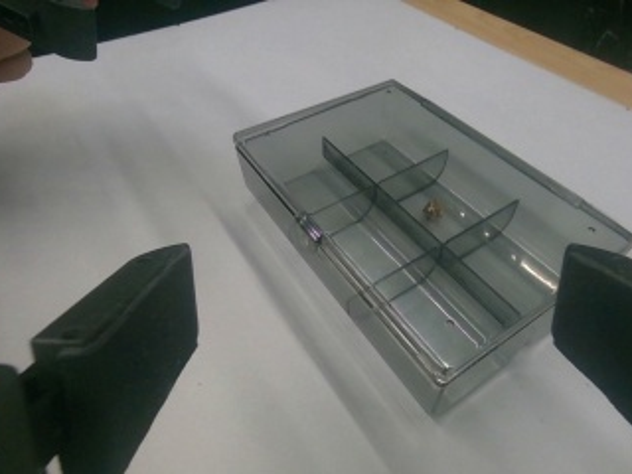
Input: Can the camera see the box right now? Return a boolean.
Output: True
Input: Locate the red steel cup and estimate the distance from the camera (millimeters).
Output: Not in the image
